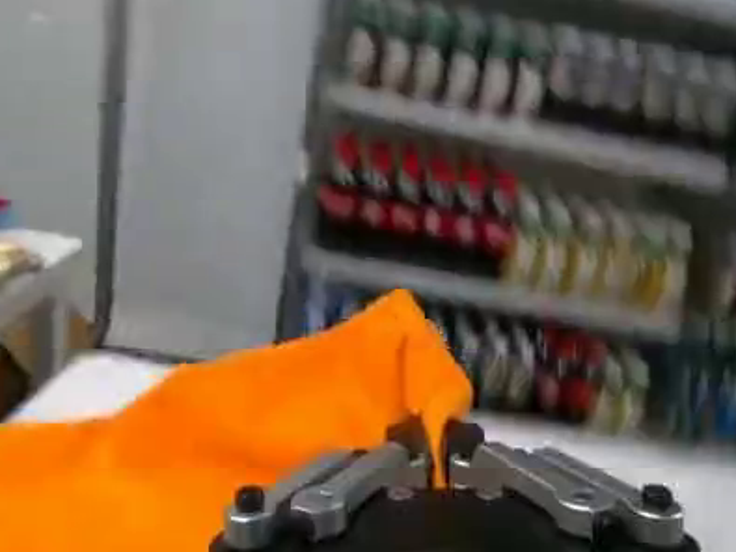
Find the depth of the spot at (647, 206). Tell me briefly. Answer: Depth: 1.65 m.
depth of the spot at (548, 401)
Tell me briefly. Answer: Close to 1.47 m.
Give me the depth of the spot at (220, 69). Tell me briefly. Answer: 1.85 m, roughly.
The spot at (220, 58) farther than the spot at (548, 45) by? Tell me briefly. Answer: About 0.54 m further away.
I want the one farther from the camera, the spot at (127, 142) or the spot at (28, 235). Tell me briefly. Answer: Farther: the spot at (127, 142)
